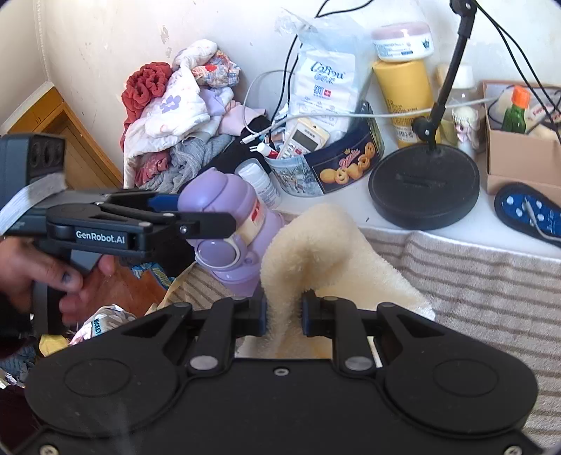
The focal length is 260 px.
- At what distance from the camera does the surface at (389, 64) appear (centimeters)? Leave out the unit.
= 30.3
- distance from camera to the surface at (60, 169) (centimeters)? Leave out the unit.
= 15.9
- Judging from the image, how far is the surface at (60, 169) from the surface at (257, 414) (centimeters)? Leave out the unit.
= 23.5
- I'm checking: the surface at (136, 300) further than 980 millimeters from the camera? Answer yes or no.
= Yes.
